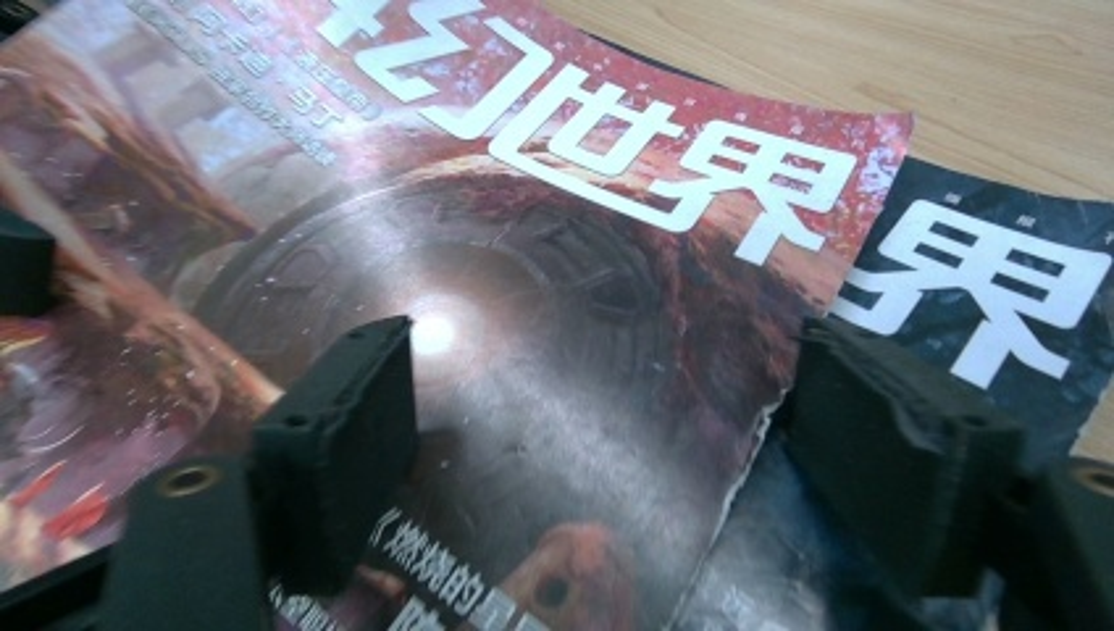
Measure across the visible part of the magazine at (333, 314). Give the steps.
Actual span ≈ 15.8 cm
Edges: (48, 314), (815, 314)
Span in pixels = 815 - 48 = 767 px
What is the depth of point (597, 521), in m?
0.093
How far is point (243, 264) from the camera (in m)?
0.116
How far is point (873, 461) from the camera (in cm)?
7.0
